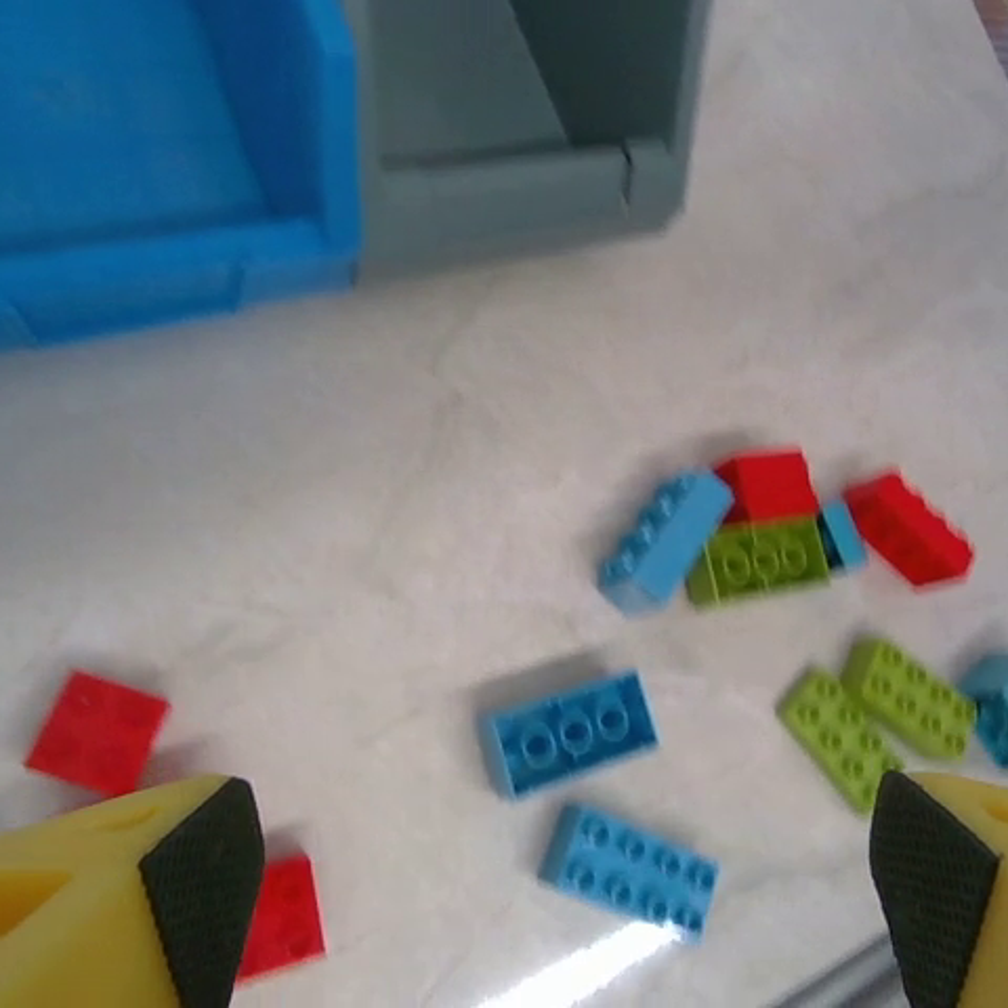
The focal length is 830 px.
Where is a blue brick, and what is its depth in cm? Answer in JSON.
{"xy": [605, 862], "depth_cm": 30.6}
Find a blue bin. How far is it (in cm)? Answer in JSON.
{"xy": [120, 162], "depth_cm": 32.1}
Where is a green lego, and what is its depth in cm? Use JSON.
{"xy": [765, 557], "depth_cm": 36.6}
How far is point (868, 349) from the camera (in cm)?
45.6
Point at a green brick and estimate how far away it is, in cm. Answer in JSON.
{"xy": [815, 712], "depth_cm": 36.8}
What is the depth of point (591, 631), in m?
0.348
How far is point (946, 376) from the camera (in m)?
0.475
